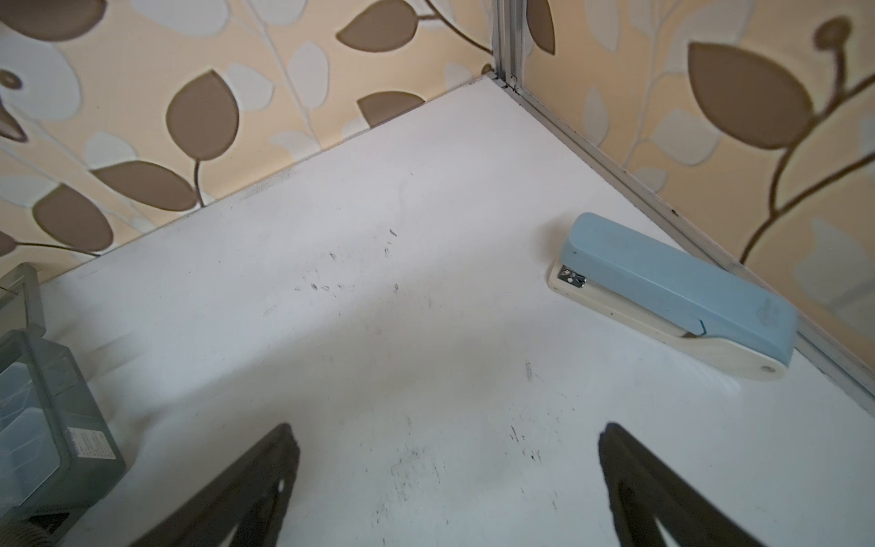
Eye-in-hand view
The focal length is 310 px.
- How far forward of the tool tip is the pale-blue plastic stapler @ 673,292, along the tool axis in cm? A rough figure will do.
- about 11 cm
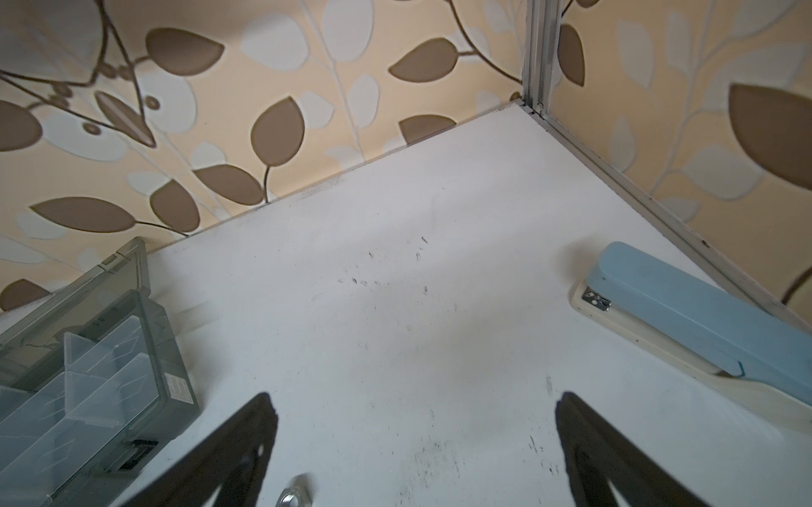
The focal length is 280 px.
- How far forward of the tool tip is the blue stapler @ 685,316, along the tool axis in cm? A rough figure will do.
- about 9 cm
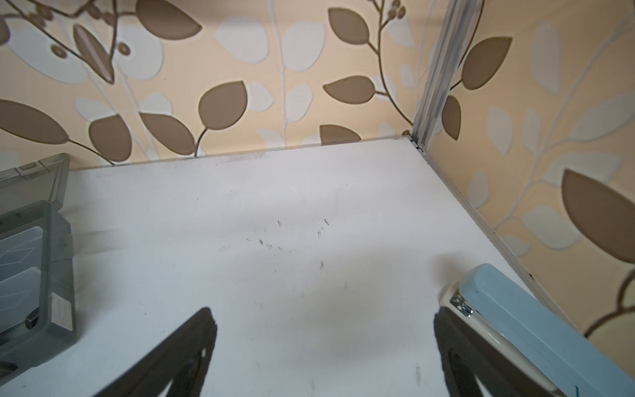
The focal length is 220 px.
- How far forward of the tool tip is the blue stapler @ 533,320, along the tool axis in cm? A rough figure will do.
- about 6 cm
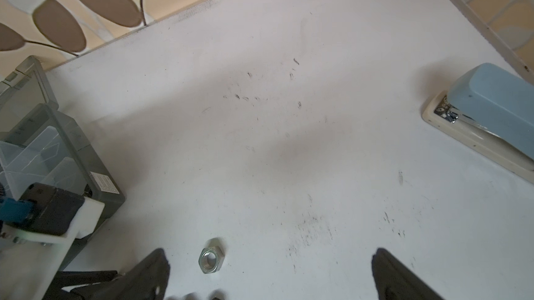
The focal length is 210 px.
- How far forward of the tool tip is the blue stapler @ 495,122, along the tool axis in cm? A rough figure will do.
- about 11 cm
